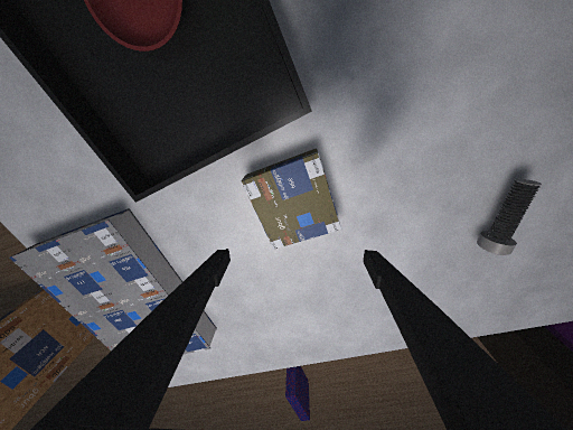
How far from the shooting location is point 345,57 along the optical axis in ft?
0.632

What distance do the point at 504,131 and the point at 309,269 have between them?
25.3 centimetres

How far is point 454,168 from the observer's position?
230 millimetres

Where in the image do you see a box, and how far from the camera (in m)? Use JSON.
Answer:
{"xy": [292, 199], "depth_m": 0.225}

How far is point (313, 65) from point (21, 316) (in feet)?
6.675

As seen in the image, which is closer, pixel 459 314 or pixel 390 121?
pixel 390 121

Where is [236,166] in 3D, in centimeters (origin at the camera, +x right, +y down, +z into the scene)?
(-5.5, -5.4, 23.9)

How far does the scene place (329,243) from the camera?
277mm

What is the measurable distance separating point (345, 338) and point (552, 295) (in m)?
0.288

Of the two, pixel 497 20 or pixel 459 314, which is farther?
pixel 459 314

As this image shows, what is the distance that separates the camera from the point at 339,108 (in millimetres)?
210

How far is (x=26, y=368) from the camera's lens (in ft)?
4.025

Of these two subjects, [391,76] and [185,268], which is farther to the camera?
[185,268]

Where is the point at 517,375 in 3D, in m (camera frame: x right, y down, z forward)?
(1.136, 0.789, 1.068)

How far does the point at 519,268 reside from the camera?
0.280m

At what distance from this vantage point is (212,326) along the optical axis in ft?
1.144

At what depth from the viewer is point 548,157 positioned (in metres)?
0.221

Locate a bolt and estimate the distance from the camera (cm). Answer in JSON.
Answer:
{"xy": [508, 218], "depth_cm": 22.9}

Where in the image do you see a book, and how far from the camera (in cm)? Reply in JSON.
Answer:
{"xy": [107, 278], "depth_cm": 27.5}

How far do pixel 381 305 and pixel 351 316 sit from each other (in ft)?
0.153
